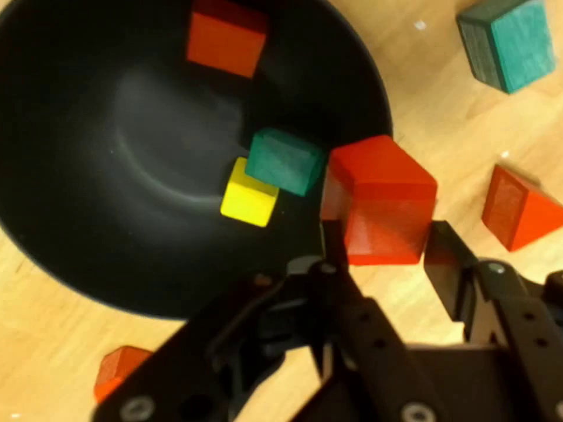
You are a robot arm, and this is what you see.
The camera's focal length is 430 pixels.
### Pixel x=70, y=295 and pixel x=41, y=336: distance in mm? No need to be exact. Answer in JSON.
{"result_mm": 42}

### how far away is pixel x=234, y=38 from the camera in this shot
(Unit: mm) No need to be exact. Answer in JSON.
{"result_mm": 195}

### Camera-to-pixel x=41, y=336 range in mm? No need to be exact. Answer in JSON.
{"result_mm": 304}

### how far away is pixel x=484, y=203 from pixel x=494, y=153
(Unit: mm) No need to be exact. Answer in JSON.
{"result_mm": 37}

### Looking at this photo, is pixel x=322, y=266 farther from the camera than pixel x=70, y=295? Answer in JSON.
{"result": false}

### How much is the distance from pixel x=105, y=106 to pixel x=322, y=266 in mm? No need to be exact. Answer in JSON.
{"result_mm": 161}

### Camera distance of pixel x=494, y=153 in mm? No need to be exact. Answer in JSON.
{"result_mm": 273}

